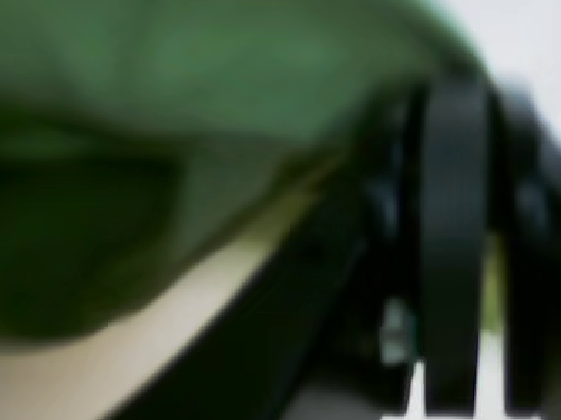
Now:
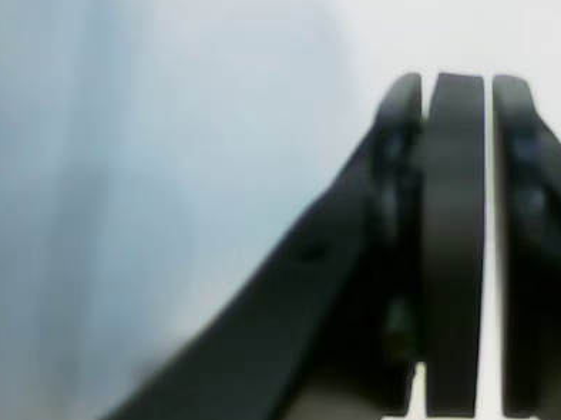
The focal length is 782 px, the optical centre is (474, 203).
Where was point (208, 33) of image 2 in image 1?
hidden
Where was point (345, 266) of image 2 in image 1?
on the gripper
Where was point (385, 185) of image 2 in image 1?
on the gripper
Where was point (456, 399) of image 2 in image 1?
on the gripper
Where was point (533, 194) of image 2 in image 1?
on the gripper
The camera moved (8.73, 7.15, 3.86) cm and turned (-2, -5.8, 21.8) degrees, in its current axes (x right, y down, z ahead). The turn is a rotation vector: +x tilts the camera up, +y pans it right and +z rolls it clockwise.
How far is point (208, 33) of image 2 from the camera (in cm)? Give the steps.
Match in image 1: hidden, so can't triangulate
Estimated depth ≈ 16.5 cm
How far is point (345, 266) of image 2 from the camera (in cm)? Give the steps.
Match in image 1: it moves with the camera, so can't triangulate
Estimated depth ≈ 8.1 cm
